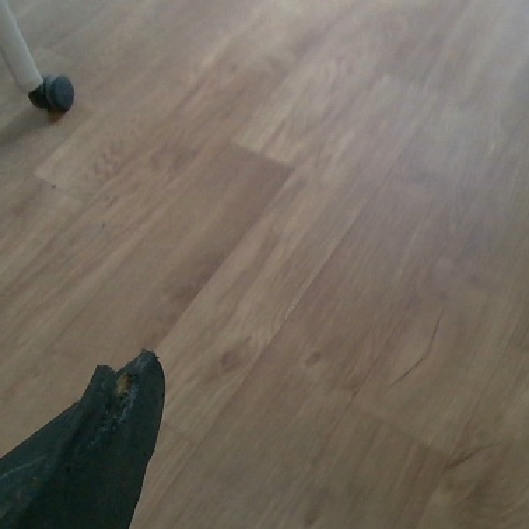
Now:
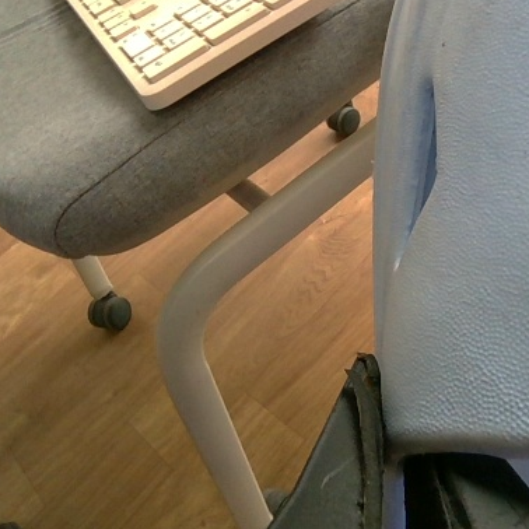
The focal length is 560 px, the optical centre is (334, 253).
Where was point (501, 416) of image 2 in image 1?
moved
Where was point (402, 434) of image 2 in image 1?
on the gripper
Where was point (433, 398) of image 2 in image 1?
moved
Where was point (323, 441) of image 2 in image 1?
on the gripper
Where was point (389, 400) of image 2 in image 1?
on the gripper
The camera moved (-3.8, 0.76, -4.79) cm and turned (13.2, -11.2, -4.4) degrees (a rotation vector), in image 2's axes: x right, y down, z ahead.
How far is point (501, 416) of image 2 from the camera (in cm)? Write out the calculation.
Same point in image 1: it moved, so can't triangulate
Depth ≈ 6.5 cm
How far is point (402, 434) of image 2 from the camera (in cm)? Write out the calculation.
Same point in image 1: it moves with the camera, so can't triangulate
Depth ≈ 7.5 cm
